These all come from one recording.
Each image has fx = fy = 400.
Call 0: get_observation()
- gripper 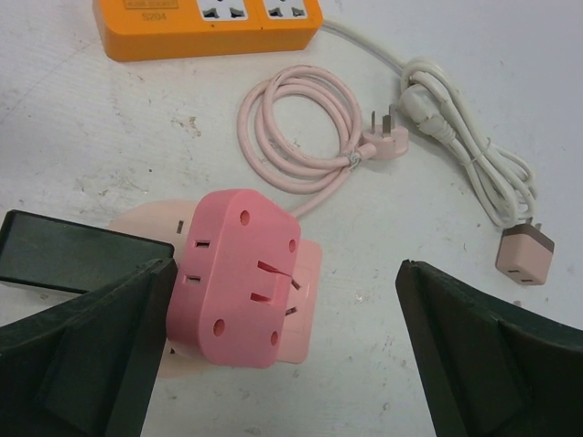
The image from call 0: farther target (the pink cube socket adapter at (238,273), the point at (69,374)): pink cube socket adapter at (238,273)
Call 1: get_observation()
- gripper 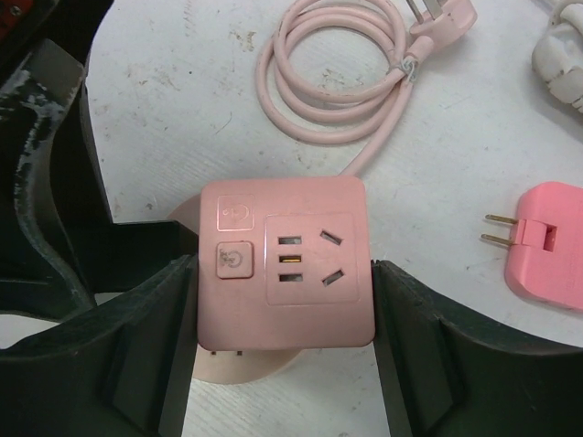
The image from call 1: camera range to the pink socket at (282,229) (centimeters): 13.6
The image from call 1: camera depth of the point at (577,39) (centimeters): 21.1
